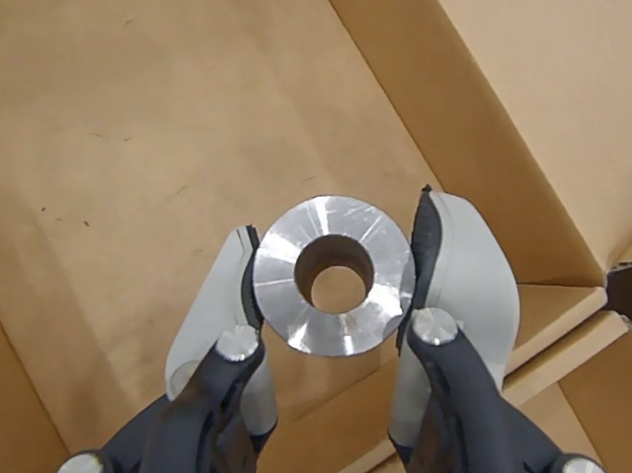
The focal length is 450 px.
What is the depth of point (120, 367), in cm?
18.5
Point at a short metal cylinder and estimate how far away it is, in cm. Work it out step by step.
Position in the image: (318, 235)
Opposite edges: (252, 275), (414, 275)
Span in the image = 414 - 252 = 162 px
Actual span ~ 3.8 cm
Distance = focal length * actual span / span in the image = 450 * 3.8 / 162 = 10.6 cm
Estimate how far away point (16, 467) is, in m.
0.147
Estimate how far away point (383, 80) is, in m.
0.212
